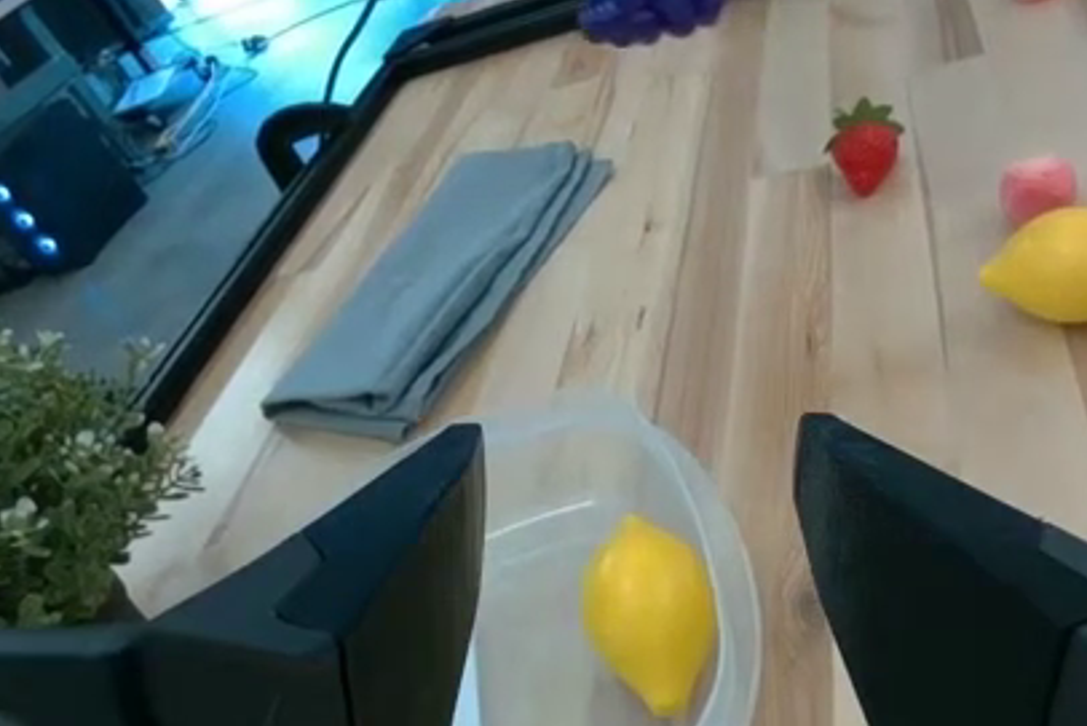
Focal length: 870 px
> Would the NumPy slice img[:, :img.shape[1] // 2] include the part of the grey-blue cloth located at (x=365, y=381)?
yes
> Suppose a cable pulls the red strawberry located at (x=863, y=140) and the yellow fruit located at (x=649, y=620) toward the lens at the same speed. Does the red strawberry located at (x=863, y=140) arrive first?
no
> A person stands opposite the camera, facing it. Is 'reach right from the red strawberry located at (x=863, y=140)' the right advice for getting the yellow fruit located at (x=649, y=620)?
yes
> If the red strawberry located at (x=863, y=140) got shoved toward the yellow fruit located at (x=649, y=620), would it move to the right from the camera's view?
no
